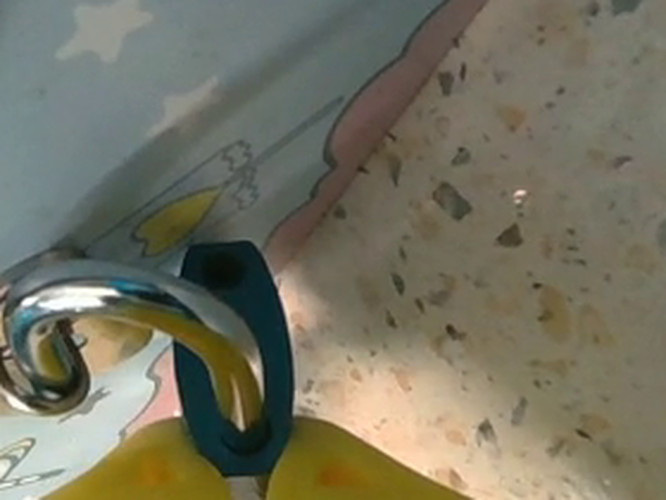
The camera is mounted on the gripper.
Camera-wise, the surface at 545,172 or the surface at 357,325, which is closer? Weighing the surface at 545,172 against the surface at 357,325 for camera distance, the nearer is the surface at 545,172.
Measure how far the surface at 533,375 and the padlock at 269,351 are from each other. The estimated distance from the padlock at 269,351 to the surface at 533,375 is 1.1 in.
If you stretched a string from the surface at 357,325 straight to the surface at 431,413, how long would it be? A straight line from the surface at 357,325 to the surface at 431,413 would be 0.5 in long.
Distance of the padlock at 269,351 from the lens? In camera coordinates, the padlock at 269,351 has a depth of 3.6 in.
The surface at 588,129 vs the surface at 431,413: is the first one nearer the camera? yes
